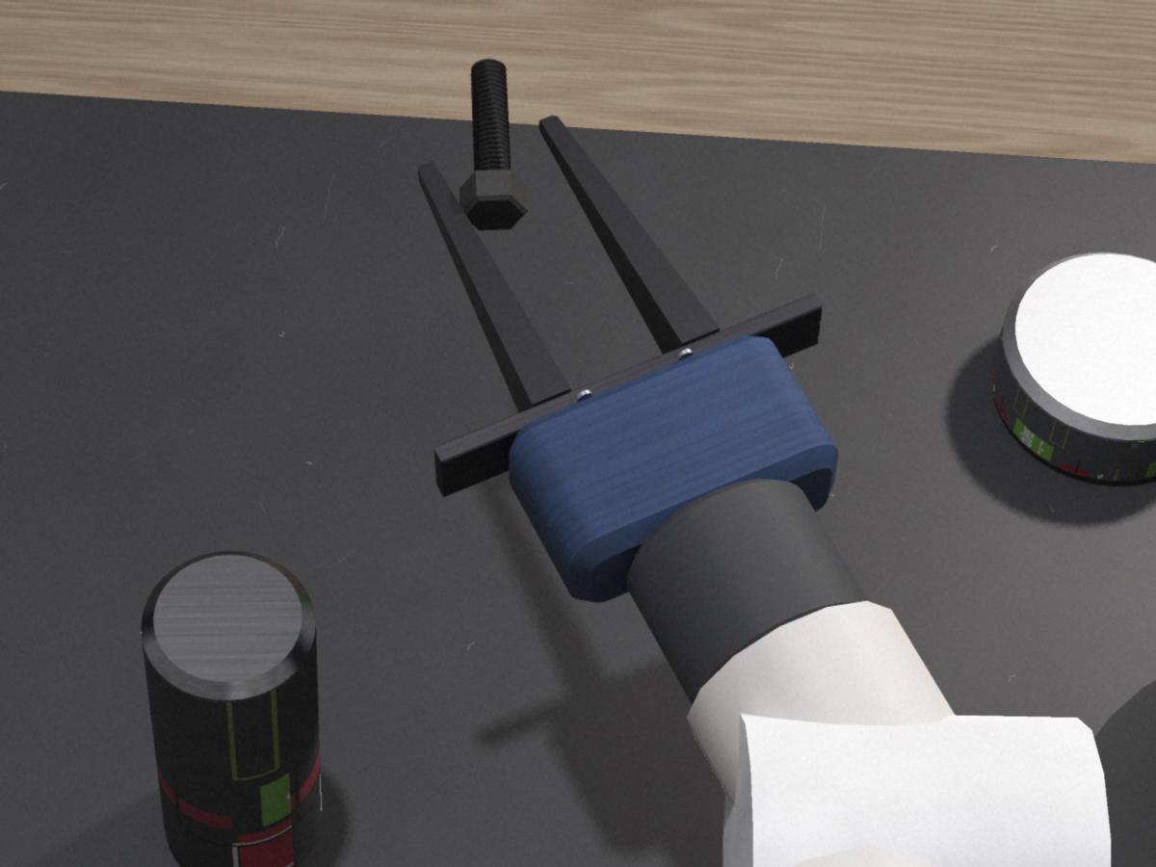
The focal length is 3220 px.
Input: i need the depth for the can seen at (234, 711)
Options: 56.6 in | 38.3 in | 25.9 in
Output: 38.3 in
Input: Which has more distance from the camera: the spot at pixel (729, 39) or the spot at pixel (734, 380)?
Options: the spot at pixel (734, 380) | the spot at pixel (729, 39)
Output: the spot at pixel (729, 39)
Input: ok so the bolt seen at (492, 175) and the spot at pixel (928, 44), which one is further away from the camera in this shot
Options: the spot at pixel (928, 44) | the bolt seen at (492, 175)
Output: the spot at pixel (928, 44)
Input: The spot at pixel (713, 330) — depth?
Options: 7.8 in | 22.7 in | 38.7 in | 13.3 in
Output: 38.7 in
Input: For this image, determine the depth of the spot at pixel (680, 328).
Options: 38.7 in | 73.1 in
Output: 38.7 in
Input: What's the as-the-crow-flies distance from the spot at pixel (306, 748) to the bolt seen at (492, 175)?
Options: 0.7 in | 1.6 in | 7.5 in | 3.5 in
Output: 7.5 in
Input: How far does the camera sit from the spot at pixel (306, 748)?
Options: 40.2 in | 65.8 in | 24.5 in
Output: 40.2 in
